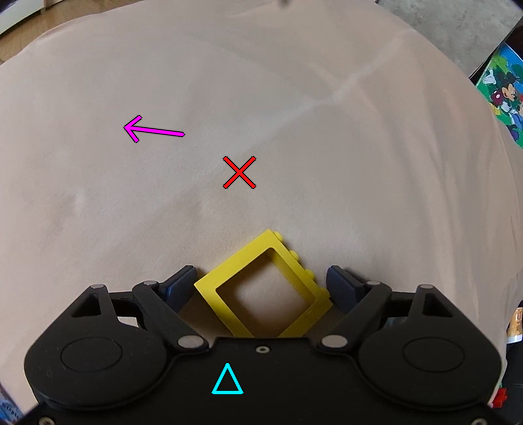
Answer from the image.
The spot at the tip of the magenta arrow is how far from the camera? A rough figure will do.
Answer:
About 0.19 meters
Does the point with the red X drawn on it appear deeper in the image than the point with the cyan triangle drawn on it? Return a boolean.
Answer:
True
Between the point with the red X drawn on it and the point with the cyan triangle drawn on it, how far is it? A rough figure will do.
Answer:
About 0.17 meters
